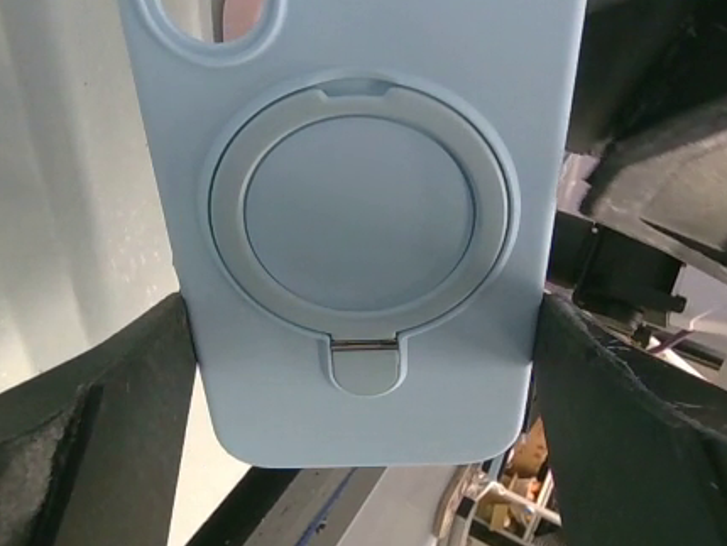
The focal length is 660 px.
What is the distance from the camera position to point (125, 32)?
0.103m

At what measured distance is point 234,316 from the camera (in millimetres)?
136

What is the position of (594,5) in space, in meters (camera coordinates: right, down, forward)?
(0.057, -0.066, 0.157)

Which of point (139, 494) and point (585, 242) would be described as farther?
point (585, 242)

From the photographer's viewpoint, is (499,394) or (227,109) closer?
(227,109)

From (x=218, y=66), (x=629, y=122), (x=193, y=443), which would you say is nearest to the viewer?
(x=218, y=66)

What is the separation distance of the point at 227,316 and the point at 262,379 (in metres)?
0.019

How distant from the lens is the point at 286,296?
0.131m

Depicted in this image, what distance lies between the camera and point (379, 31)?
102 mm

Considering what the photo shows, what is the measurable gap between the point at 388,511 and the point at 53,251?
17.83 inches

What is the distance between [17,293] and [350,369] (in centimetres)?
7.4

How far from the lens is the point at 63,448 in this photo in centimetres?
8.2

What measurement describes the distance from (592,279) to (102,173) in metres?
0.461

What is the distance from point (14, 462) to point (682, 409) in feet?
0.255

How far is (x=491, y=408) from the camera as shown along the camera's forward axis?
15.4cm

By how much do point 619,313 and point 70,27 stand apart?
1.578 feet

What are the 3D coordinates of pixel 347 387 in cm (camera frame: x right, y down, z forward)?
(-0.4, 2.5, 14.8)

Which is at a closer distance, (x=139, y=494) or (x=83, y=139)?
(x=139, y=494)

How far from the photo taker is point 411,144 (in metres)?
0.114

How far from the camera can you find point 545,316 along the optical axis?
13.4 centimetres

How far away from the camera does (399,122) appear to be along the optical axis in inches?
4.35

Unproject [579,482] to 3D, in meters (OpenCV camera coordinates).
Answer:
(0.037, 0.036, 0.114)

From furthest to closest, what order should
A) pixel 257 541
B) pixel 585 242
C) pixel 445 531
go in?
pixel 445 531
pixel 585 242
pixel 257 541
